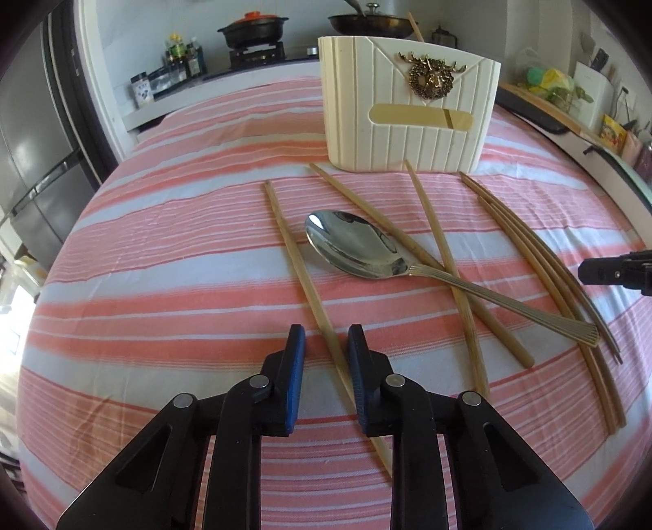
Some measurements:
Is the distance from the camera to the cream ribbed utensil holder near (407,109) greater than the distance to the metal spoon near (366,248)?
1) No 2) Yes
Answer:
2)
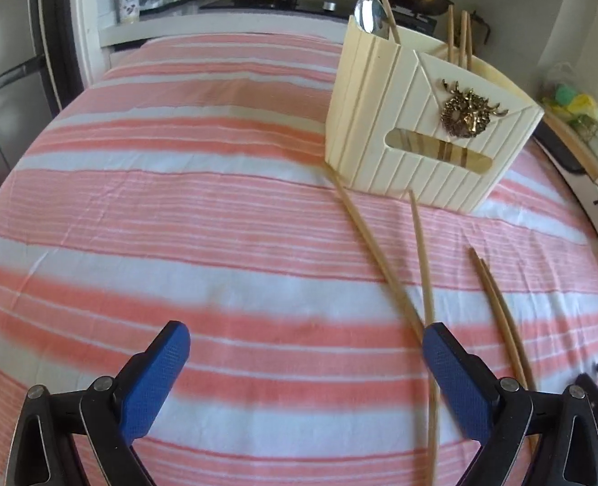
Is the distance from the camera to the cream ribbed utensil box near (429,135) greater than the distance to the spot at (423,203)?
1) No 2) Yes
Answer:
1)
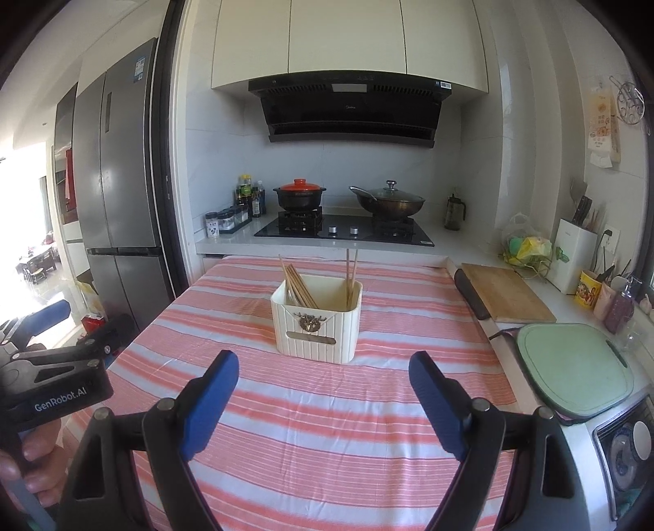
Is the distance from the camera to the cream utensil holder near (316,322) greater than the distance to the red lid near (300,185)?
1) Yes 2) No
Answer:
2)
